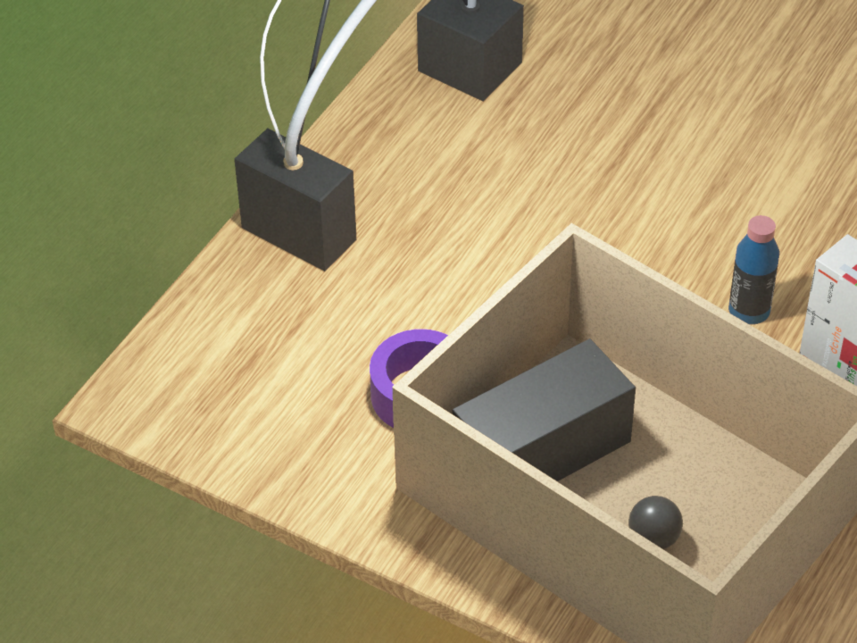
[request] Between point 761,157 and the ball located at 657,521, which is nearer the lens?
A: the ball located at 657,521
B: point 761,157
[reply] A
[request] Where along the depth axis is the box located at 558,412, counting from the camera?
A: 1.2 m
B: 2.3 m
[reply] B
[request] Estimate the real-world distance between the bottle located at 754,272 and the ball located at 657,521.
A: 0.1 m
B: 0.2 m
C: 0.3 m
[reply] C
[request] ok so point 515,552 and point 461,83, which one is further away from the camera in this shot
A: point 461,83
B: point 515,552
[reply] A
[request] How far into the scene is point 614,369, counting from the camera?
A: 2.3 m
B: 3.3 m
C: 4.8 m
D: 6.8 m
[reply] A
